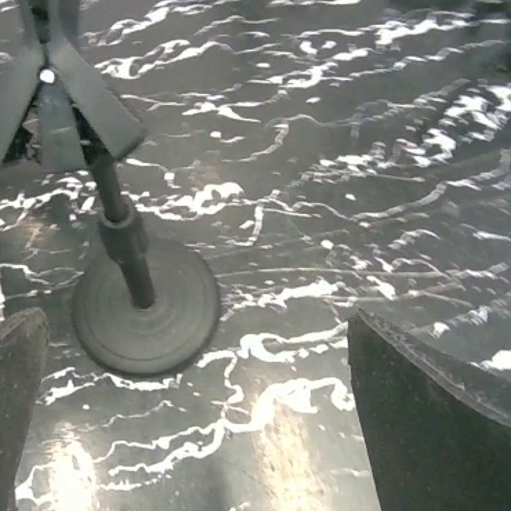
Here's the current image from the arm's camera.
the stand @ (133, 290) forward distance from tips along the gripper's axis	13.2 centimetres
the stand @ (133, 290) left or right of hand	left
